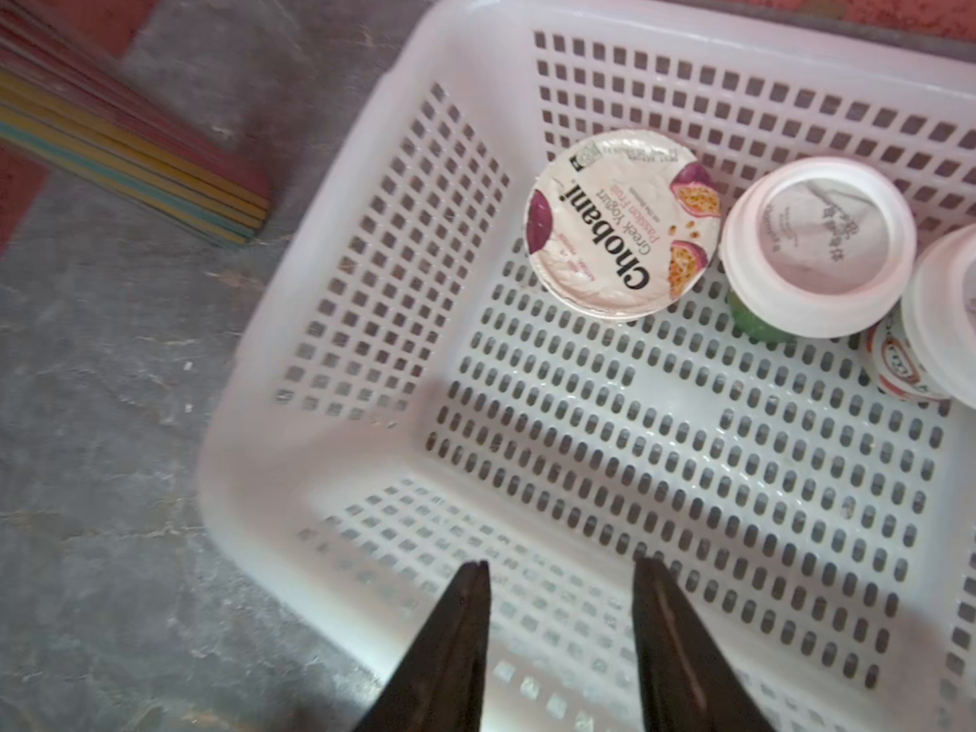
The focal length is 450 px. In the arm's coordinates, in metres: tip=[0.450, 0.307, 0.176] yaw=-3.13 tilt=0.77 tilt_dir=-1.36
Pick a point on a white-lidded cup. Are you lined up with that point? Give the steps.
White-lidded cup: at (817, 248)
Where the gripper would land if it went straight down: (610, 520)
Error right in the image ≈ 0.093 m
Error up in the image ≈ 0.107 m
Image right, in the arm's axes = (cos(yaw), sin(yaw)) = (cos(-3.13), sin(-3.13)) = (-1.000, -0.012)
Image up, in the arm's axes = (-sin(yaw), cos(yaw)) = (0.012, -1.000)
Move = error right * image right + error up * image up = 0.093 * (-1.000, -0.012) + 0.107 * (0.012, -1.000) = (-0.092, -0.108) m
Goal = tip + move = (0.450, 0.307) + (-0.092, -0.108) = (0.358, 0.199) m
Distance to move = sqrt((-0.092)^2 + (-0.108)^2) = 0.142 m
Lined up (within 0.02 m)? 0.142 >= 0.02, so no
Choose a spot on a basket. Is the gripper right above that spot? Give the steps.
Basket: at (936, 571)
Where the gripper would land if it went straight down: (610, 520)
Error right in the image ≈ 0.152 m
Error up in the image ≈ -0.018 m
Image right, in the arm's axes = (cos(yaw), sin(yaw)) = (cos(-3.13), sin(-3.13)) = (-1.000, -0.012)
Image up, in the arm's axes = (-sin(yaw), cos(yaw)) = (0.012, -1.000)
Move = error right * image right + error up * image up = 0.152 * (-1.000, -0.012) + (-0.018) * (0.012, -1.000) = (-0.152, 0.016) m
Goal = tip + move = (0.450, 0.307) + (-0.152, 0.016) = (0.298, 0.323) m
Distance to move = sqrt((-0.152)^2 + 0.016^2) = 0.153 m
Lined up (within 0.02 m)? 0.153 >= 0.02, so no
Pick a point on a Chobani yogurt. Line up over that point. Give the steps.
Chobani yogurt: at (622, 229)
Where the gripper would land if it went straight down: (610, 520)
Error right in the image ≈ 0.013 m
Error up in the image ≈ 0.131 m
Image right, in the arm's axes = (cos(yaw), sin(yaw)) = (cos(-3.13), sin(-3.13)) = (-1.000, -0.012)
Image up, in the arm's axes = (-sin(yaw), cos(yaw)) = (0.012, -1.000)
Move = error right * image right + error up * image up = 0.013 * (-1.000, -0.012) + 0.131 * (0.012, -1.000) = (-0.011, -0.131) m
Goal = tip + move = (0.450, 0.307) + (-0.011, -0.131) = (0.439, 0.176) m
Distance to move = sqrt((-0.011)^2 + (-0.131)^2) = 0.131 m
Already lined up (within 0.02 m)? 0.131 >= 0.02, so no
